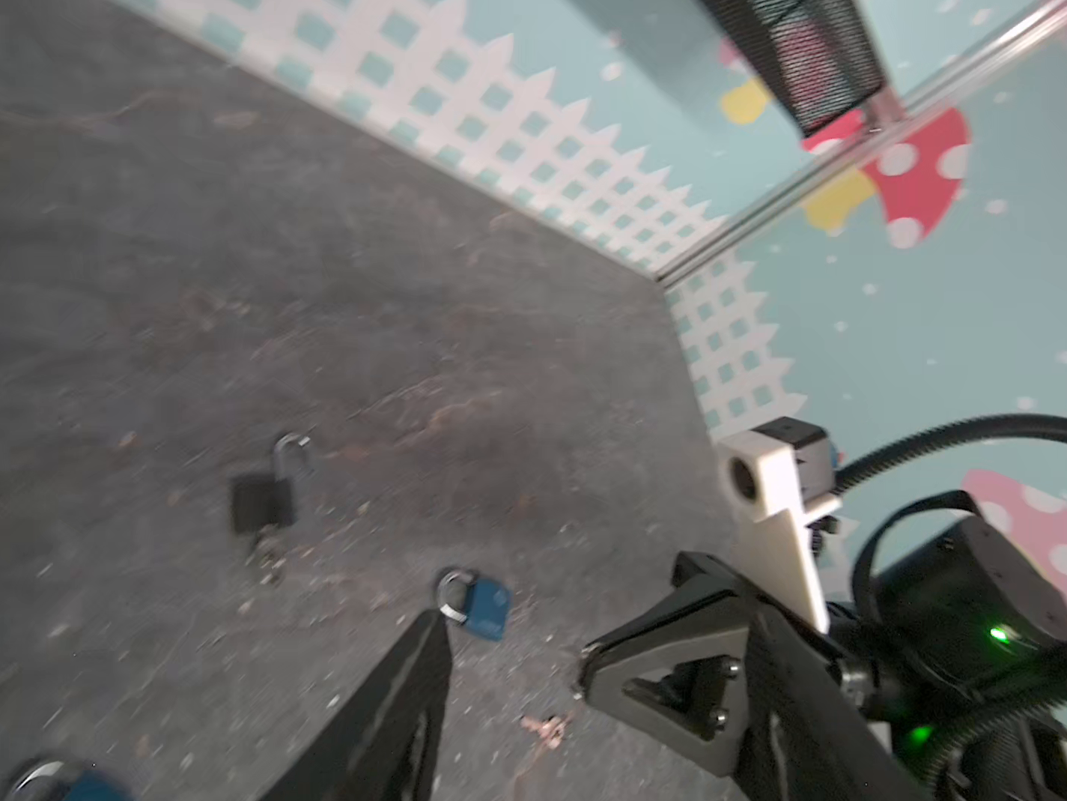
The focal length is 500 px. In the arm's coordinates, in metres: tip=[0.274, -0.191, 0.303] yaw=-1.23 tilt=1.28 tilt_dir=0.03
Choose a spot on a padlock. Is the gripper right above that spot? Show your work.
Padlock: at (265, 501)
Where the gripper would land: (165, 745)
Error right in the image ≈ -0.001 m
Error up in the image ≈ 0.116 m
Image right, in the arm's axes = (cos(yaw), sin(yaw)) = (cos(-1.23), sin(-1.23)) = (0.334, -0.942)
Image up, in the arm's axes = (-sin(yaw), cos(yaw)) = (0.942, 0.334)
Move = error right · image right + error up · image up = -0.001 · (0.334, -0.942) + 0.116 · (0.942, 0.334) = (0.109, 0.040) m
New position = tip + move = (0.274, -0.191) + (0.109, 0.040) = (0.383, -0.151) m
Distance to move = √(0.109² + 0.040²) = 0.116 m
Lined up (within 0.02 m)? 0.116 ≥ 0.02, so no
